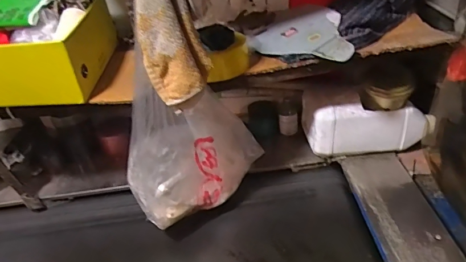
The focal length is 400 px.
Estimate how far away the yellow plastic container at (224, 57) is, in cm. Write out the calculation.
Endpoints: (219, 24), (229, 79)
Real size ≈ 10.6 cm
Apparent size = √((229 − 219)² + (79 − 24)²) = 56 px
Distance from the camera = focal length × real size / apparent size = 400 × 10.6 / 56 = 75.7 cm
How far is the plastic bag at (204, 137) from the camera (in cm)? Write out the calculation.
Endpoints: (139, 46), (140, 206)
Real size ≈ 29.6 cm
Apparent size = √((140 − 139)² + (206 − 46)²) = 160 px
Distance from the camera = focal length × real size / apparent size = 400 × 29.6 / 160 = 74.0 cm
